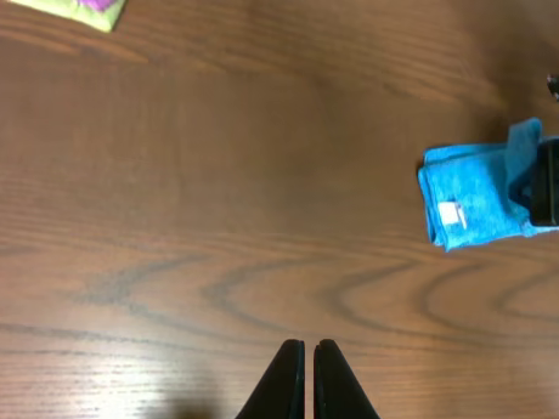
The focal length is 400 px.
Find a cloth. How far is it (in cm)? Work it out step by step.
Location: (467, 174)
Edges: (476, 145), (500, 239)
Size in the image = √((500 − 476)² + (239 − 145)²) = 97 px
Physical size ≈ 10.8 cm
Distance from the camera = focal length × physical size ÷ size in the image = 400 × 10.8 ÷ 97 = 44.5 cm
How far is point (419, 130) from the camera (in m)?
0.431
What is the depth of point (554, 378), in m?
0.440
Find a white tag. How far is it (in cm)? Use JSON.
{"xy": [451, 211], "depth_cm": 40.7}
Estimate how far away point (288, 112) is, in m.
0.399
